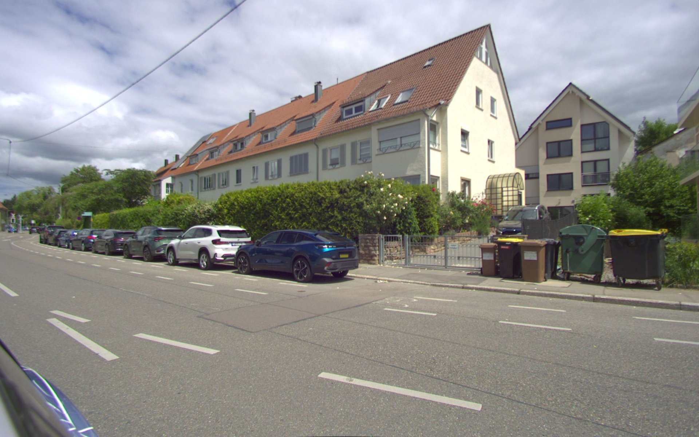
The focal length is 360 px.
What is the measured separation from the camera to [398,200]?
13.4 m

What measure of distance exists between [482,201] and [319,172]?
11.4 m

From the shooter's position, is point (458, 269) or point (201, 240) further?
point (201, 240)

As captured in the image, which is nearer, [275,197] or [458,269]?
[458,269]

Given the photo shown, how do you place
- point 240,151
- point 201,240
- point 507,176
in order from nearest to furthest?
point 201,240, point 507,176, point 240,151

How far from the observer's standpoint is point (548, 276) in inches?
371

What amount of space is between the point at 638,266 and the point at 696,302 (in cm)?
157

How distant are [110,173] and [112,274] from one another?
37853mm

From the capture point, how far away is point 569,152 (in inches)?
1341

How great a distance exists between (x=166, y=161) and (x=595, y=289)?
2843 inches

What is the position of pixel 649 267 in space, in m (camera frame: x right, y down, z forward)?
(6.87, 1.09, 8.16)

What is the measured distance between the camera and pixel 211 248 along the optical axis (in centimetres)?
1299

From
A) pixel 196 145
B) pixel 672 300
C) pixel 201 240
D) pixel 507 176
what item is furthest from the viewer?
pixel 196 145

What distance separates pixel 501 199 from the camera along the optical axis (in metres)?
22.4

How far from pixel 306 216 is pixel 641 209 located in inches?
798

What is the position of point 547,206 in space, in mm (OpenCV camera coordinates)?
(17374, -892, 31059)

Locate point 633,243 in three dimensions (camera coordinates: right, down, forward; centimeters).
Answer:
(658, 59, 826)

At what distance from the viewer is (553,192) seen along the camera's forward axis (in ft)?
101

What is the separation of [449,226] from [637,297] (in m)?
11.5

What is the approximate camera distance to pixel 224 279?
10973mm

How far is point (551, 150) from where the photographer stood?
3467 centimetres

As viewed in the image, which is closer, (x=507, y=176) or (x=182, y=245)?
(x=182, y=245)

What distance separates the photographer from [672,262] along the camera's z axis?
874 cm
